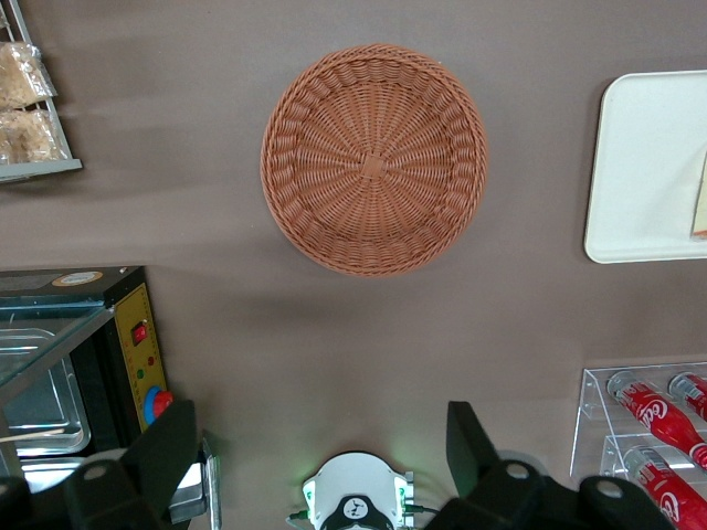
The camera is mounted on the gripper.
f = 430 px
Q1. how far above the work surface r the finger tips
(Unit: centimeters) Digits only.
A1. 48.6

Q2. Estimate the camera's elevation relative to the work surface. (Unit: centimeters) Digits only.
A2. 62.5

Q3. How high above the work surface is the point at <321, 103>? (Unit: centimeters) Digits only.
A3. 1.7

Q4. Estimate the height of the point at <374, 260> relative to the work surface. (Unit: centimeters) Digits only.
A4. 4.2

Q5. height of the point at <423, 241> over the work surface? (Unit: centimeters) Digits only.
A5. 3.9

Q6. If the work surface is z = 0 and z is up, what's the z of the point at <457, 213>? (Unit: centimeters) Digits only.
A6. 4.9

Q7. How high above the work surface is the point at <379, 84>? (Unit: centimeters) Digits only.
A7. 1.7

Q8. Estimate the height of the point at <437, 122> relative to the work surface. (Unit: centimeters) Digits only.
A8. 2.0

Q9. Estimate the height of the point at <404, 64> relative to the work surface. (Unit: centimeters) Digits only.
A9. 5.4

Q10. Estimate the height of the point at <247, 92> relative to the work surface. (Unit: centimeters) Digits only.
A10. 0.0

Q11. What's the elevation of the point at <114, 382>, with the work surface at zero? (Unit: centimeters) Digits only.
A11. 12.3

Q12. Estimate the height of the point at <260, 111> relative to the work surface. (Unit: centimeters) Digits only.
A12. 0.0

